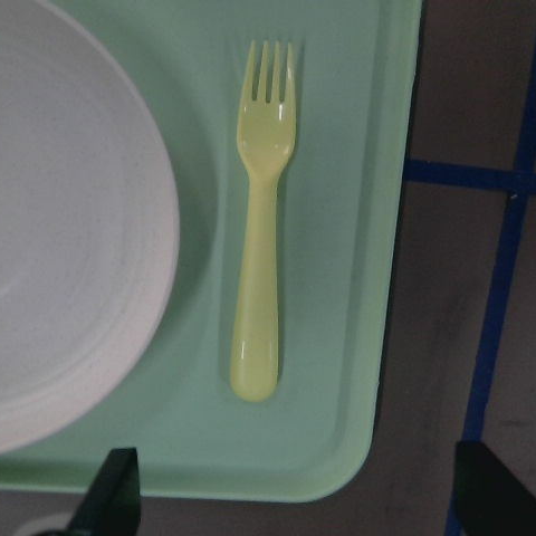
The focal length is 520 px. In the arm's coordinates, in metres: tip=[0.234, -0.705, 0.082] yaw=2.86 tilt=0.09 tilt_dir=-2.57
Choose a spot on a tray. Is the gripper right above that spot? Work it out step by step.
Tray: pixel (295, 446)
Spot straight below the gripper: (272, 389)
Error right in the image ≈ 0.011 m
Error up in the image ≈ -0.029 m
Image right, in the arm's axes = (cos(yaw), sin(yaw)) = (cos(2.86), sin(2.86)) = (-0.961, 0.278)
Image up, in the arm's axes = (-sin(yaw), cos(yaw)) = (-0.278, -0.961)
Move = error right · image right + error up · image up = 0.011 · (-0.961, 0.278) + (-0.029) · (-0.278, -0.961) = (-0.003, 0.031) m
Target = tip + move = (0.234, -0.705) + (-0.003, 0.031) = (0.231, -0.674) m
Distance to move = √((-0.003)² + 0.031²) = 0.031 m
Lined up (within 0.02 m)? 0.031 ≥ 0.02, so no
